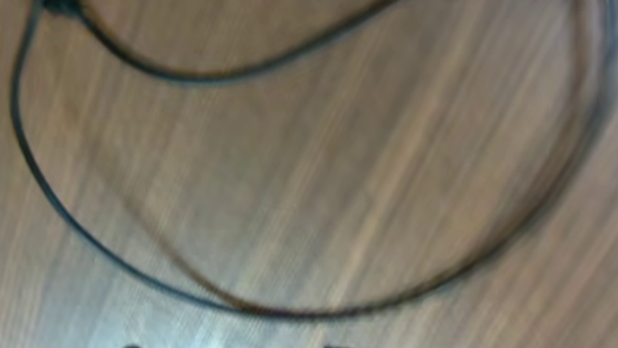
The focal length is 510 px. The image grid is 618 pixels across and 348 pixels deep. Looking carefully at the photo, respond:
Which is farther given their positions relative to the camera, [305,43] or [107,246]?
[107,246]

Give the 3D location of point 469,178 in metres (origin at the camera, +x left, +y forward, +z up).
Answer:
(-0.057, 0.194, -0.002)

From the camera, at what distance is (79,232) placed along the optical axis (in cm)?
21.7

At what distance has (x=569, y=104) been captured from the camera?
0.609ft

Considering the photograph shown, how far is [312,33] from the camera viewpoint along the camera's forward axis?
0.190m

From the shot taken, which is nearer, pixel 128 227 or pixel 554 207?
pixel 554 207

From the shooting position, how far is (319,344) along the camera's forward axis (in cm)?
21.4

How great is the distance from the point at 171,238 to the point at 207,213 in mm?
21

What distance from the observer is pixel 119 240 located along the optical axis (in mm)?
215

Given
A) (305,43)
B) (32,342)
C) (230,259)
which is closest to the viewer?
(305,43)

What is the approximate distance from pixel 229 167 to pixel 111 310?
0.089 metres

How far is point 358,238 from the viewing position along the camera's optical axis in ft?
0.666

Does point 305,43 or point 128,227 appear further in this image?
point 128,227

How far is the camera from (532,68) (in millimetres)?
185

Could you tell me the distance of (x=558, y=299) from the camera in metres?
0.199

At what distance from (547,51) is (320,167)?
0.282 feet

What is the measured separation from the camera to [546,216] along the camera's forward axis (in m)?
0.194

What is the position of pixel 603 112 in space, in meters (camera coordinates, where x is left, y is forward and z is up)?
(-0.097, 0.185, 0.020)

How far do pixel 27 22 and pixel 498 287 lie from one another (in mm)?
216

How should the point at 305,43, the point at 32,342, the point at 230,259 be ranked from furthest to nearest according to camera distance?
the point at 32,342 → the point at 230,259 → the point at 305,43

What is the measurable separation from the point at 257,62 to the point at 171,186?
6.2 cm

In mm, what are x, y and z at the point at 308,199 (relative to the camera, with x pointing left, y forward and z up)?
(1, 202, -10)
